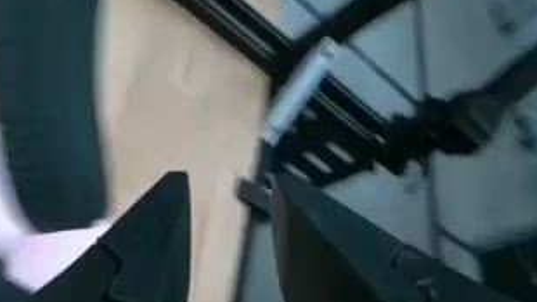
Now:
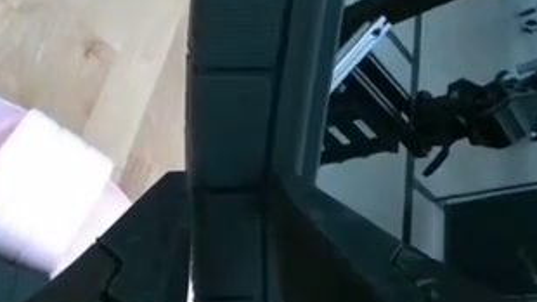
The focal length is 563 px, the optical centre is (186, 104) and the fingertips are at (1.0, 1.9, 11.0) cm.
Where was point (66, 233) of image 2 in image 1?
[20, 227]
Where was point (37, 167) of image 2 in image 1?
out of view
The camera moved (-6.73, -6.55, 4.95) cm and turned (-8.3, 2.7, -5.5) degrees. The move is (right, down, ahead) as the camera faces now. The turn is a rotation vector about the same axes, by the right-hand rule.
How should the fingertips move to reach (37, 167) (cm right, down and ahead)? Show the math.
Same point in image 1: out of view, so can't triangulate
Estimated depth: about 35.5 cm
Right of the camera = (x - centre x) * depth / focal length = (37 - 186) * 35.5 / 563 = -9.4 cm
Down from the camera = (y - centre y) * depth / focal length = (167 - 104) * 35.5 / 563 = 4.0 cm
From the fingertips = (right, down, depth) - fingertips = (-9.4, 4.0, 35.5) - (1.0, 1.9, 11.0) = (-10.4, 2.1, 24.5) cm
Is that point where the fingertips would close? no
